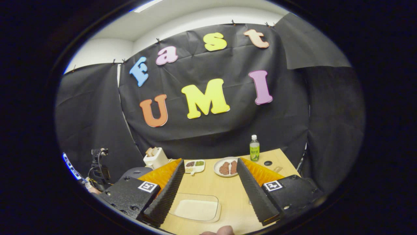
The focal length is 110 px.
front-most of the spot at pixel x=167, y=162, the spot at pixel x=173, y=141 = the spot at pixel x=167, y=162
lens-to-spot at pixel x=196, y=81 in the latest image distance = 82.5 centimeters
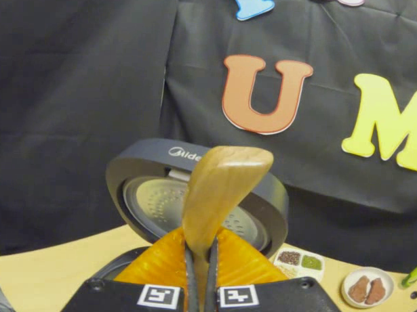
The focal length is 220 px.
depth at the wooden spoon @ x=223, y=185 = 9.4 centimeters
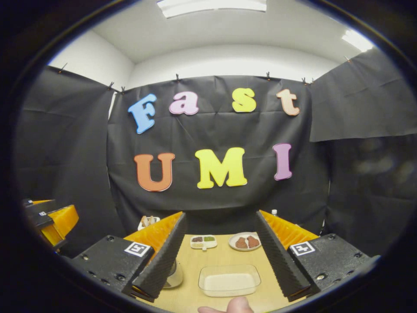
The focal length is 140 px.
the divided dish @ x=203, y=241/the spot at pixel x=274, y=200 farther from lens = the spot at pixel x=274, y=200
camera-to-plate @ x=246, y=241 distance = 66.6 centimeters
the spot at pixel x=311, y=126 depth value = 93.7 centimeters
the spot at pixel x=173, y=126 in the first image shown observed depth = 89.9 centimeters
